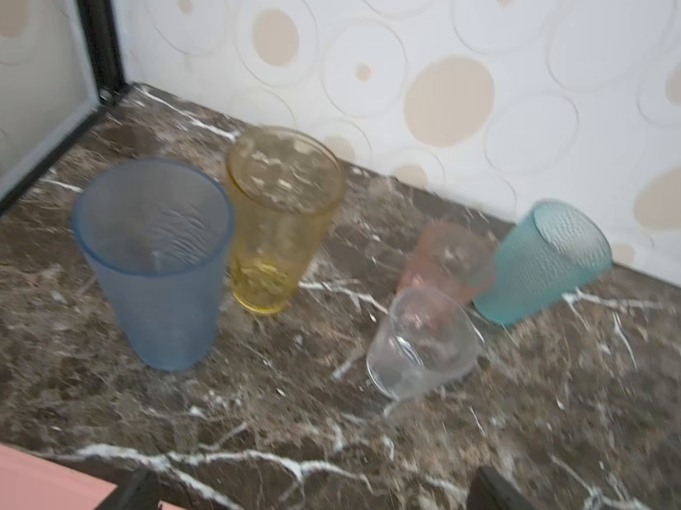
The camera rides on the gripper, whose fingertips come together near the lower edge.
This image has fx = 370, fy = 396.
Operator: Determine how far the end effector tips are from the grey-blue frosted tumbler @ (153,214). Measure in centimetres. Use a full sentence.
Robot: The straight-line distance between the gripper tips and the grey-blue frosted tumbler @ (153,214) is 20.4 cm.
